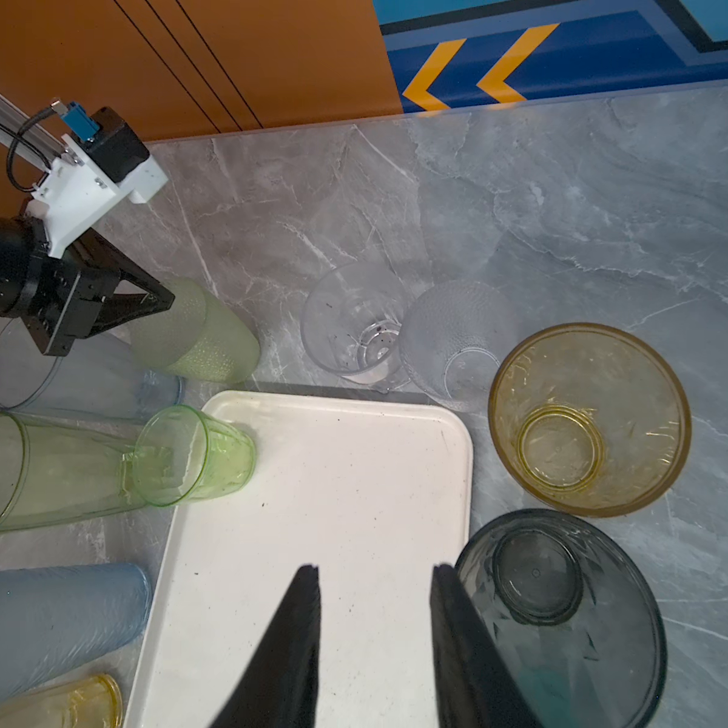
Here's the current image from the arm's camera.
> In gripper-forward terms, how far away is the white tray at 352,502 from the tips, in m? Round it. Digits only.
0.19
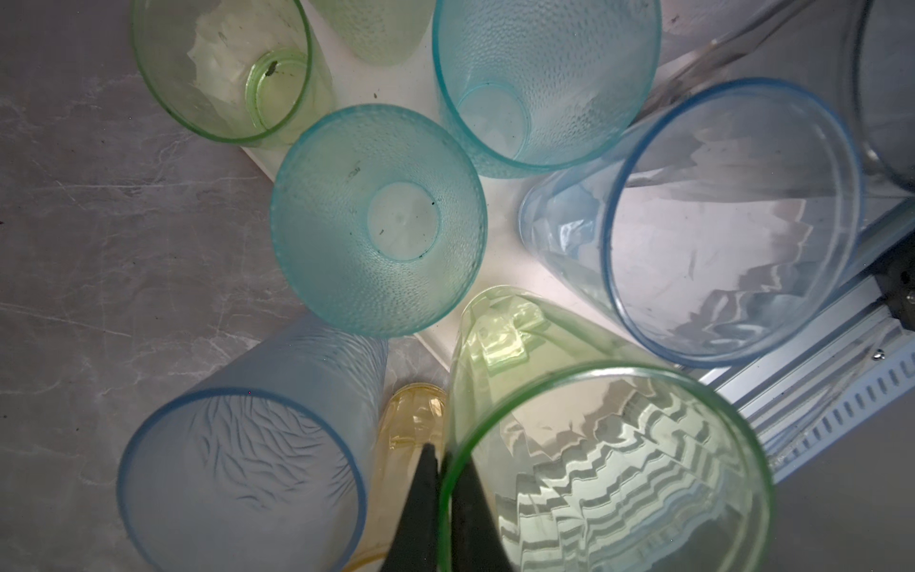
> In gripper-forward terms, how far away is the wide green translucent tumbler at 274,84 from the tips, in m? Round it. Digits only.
0.18
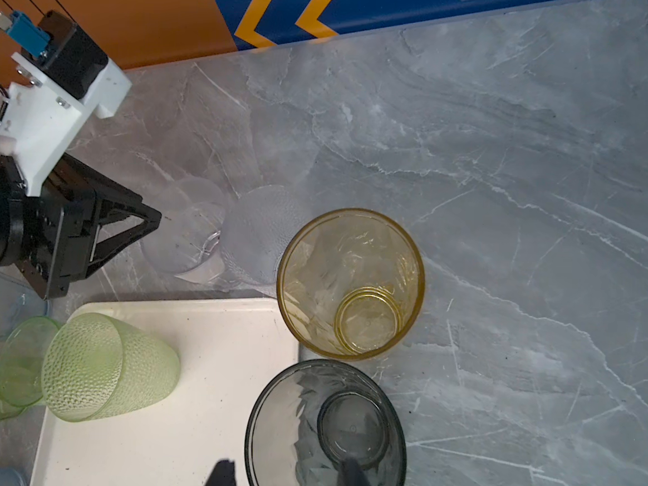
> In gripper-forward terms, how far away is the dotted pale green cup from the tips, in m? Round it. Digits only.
0.16
